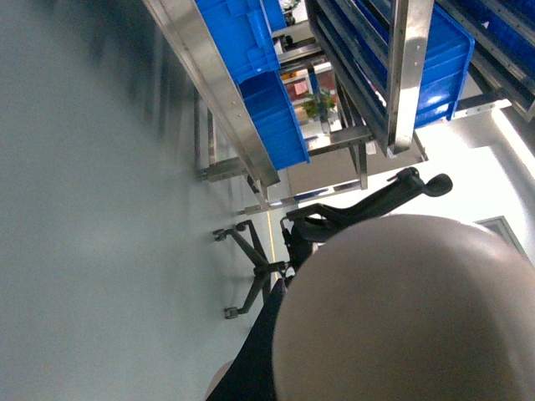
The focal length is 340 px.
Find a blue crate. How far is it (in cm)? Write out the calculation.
Position in the image: (268, 104)
Edges: (257, 129), (294, 114)
Apparent span = √((294 - 257)² + (129 - 114)²) = 40 px
Actual span ≈ 14.5 cm
Distance = focal length × actual span / apparent span = 340 × 14.5 / 40 = 123.2 cm
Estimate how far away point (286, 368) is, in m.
0.078
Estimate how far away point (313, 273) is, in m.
0.086
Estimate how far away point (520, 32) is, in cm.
129.3
